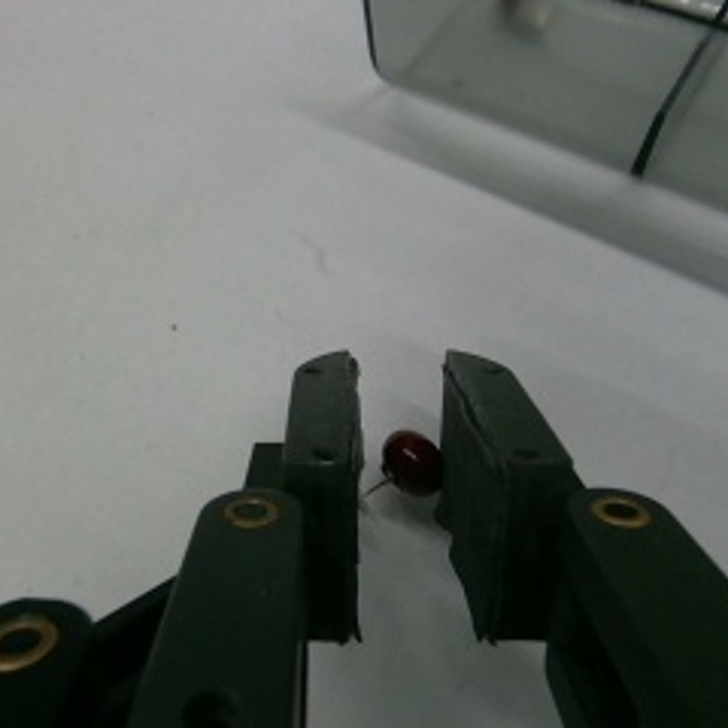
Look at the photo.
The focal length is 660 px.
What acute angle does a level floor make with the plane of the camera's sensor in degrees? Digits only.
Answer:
25
